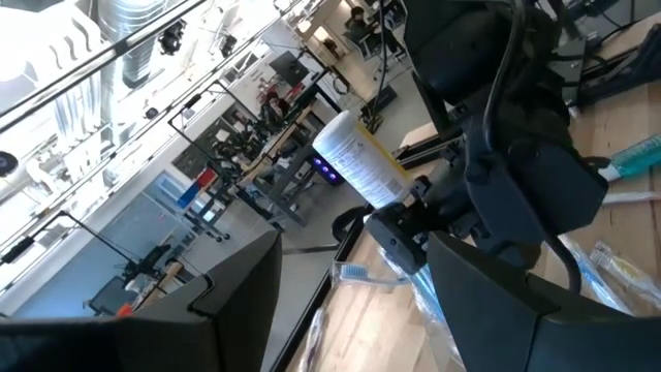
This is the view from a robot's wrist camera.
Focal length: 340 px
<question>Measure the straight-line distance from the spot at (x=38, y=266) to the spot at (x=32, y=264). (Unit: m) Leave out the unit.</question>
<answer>0.08</answer>
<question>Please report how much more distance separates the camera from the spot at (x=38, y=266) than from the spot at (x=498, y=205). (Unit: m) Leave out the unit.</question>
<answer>3.77</answer>
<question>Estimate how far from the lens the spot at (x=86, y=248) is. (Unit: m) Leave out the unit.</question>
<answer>4.04</answer>
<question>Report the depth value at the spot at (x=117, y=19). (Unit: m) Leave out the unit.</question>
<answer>3.27</answer>
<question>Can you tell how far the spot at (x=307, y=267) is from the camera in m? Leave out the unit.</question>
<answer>3.05</answer>
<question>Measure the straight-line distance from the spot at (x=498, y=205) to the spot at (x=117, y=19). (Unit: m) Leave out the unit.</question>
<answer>4.16</answer>
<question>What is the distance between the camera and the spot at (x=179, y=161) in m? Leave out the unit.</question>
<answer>4.90</answer>
